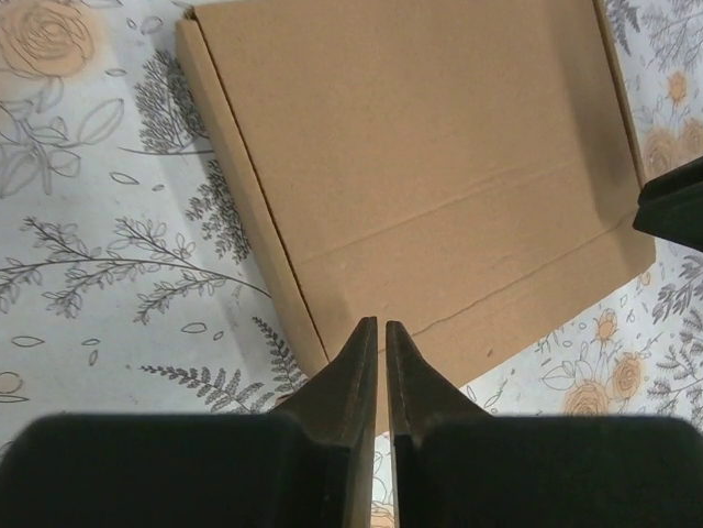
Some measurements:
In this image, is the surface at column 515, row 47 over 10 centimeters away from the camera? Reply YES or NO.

YES

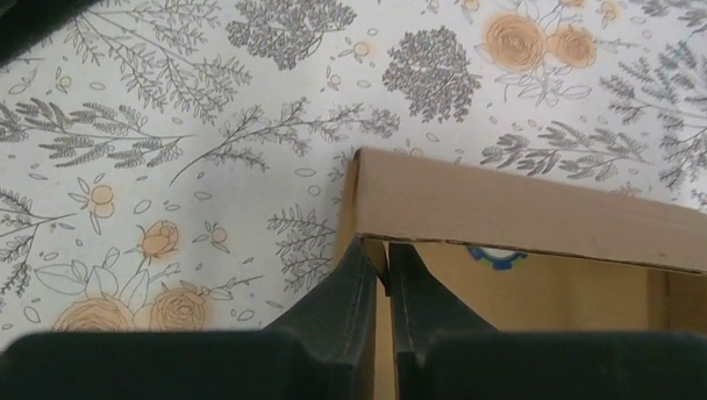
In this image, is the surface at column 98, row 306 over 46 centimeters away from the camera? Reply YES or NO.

NO

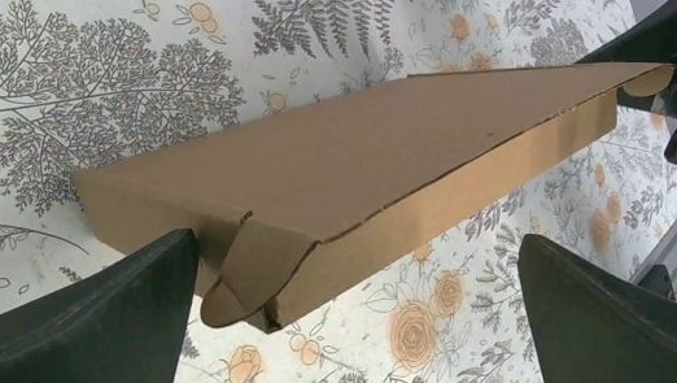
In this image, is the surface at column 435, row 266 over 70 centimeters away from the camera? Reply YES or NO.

NO

